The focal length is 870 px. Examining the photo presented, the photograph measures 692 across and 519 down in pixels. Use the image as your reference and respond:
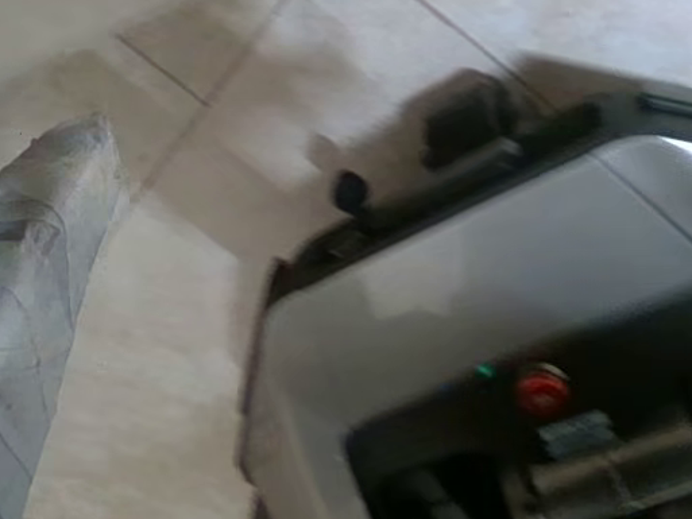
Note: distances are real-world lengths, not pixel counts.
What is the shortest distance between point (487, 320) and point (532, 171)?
0.297ft

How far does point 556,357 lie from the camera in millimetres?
486

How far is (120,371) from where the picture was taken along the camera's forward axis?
89.0 cm

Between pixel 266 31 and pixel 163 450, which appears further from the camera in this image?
pixel 163 450

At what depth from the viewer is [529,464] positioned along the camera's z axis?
0.539 m

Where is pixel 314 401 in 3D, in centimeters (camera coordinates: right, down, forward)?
(-1.8, 8.5, 53.8)

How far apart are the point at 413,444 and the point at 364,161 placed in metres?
0.260

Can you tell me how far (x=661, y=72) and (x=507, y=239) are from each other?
0.266 m

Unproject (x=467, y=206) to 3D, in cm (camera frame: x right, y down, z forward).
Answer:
(6.4, -2.8, 45.4)

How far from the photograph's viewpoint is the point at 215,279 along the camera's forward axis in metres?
0.808

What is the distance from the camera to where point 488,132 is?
0.545m

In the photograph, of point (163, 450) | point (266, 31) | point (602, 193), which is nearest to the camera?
point (602, 193)

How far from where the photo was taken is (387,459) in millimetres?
552

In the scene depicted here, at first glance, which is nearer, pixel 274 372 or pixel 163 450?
pixel 274 372

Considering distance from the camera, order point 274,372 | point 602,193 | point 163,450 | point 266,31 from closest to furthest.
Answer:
point 602,193
point 274,372
point 266,31
point 163,450

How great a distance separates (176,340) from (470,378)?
16.58 inches

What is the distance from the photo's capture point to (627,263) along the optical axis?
1.464ft

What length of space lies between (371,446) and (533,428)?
101 mm

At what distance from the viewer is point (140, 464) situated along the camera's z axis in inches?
37.55

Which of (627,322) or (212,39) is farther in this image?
(212,39)

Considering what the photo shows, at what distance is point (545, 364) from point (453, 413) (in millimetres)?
66

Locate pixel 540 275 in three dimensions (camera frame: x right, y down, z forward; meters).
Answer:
(0.103, 0.008, 0.461)

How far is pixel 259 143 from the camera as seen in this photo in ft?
2.380
